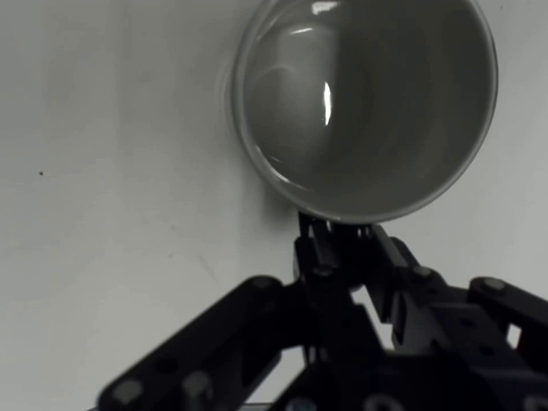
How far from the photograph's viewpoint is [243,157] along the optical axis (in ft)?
0.767

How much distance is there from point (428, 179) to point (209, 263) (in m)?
0.135

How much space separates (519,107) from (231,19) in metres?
0.171

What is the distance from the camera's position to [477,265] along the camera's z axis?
26.5 cm

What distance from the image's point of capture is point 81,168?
223mm

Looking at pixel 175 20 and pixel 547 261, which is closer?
pixel 175 20

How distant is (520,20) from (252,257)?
20.1 centimetres

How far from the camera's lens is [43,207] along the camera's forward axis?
0.225 m

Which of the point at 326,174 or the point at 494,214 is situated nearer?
the point at 326,174

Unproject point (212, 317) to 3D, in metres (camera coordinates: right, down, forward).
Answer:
(-0.016, 0.028, 0.106)

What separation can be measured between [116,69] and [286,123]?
9.1 cm

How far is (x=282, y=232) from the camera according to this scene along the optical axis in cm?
24.6

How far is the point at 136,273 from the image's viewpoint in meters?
0.241

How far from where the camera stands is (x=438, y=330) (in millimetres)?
97

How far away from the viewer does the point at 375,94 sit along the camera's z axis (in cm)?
21.0

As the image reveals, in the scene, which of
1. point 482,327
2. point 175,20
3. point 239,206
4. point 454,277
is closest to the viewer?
point 482,327

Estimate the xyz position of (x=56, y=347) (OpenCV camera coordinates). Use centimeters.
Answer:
(-12.8, 8.4, 24.4)

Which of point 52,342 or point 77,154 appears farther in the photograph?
point 52,342

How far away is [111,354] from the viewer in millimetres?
250

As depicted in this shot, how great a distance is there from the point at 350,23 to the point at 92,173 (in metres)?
0.154

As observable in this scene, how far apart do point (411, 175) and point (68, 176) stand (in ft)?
0.571

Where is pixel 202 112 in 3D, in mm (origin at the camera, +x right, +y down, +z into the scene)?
(-38, -50, 225)

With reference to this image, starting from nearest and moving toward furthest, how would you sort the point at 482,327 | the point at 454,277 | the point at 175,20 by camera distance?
the point at 482,327, the point at 175,20, the point at 454,277
